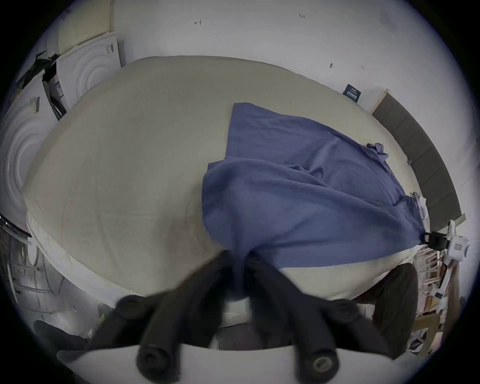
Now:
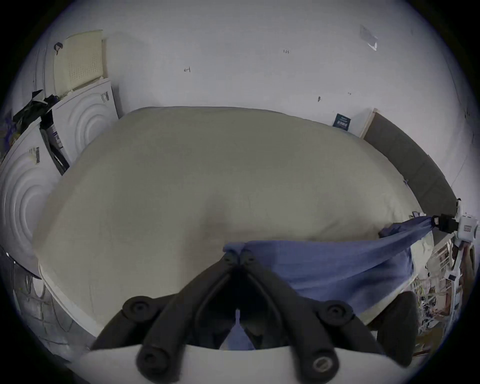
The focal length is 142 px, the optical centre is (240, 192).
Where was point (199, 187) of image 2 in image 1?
[202, 102]
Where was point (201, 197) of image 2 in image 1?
[203, 108]
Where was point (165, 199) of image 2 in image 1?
[164, 109]
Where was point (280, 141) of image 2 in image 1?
[288, 87]
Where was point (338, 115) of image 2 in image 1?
[349, 86]
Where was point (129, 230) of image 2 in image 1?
[120, 137]
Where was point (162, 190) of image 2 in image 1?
[162, 104]
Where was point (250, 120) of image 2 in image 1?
[258, 69]
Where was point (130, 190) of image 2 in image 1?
[128, 108]
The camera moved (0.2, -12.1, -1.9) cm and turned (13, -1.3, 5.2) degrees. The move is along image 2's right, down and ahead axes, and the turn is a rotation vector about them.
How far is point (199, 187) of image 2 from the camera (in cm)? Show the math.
Same point in image 1: (202, 102)
Lens distortion: too large to triangulate
Estimated depth ≈ 33.9 cm
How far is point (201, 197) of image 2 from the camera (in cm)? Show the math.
Same point in image 1: (203, 108)
Lens distortion: too large to triangulate
Estimated depth ≈ 31.8 cm
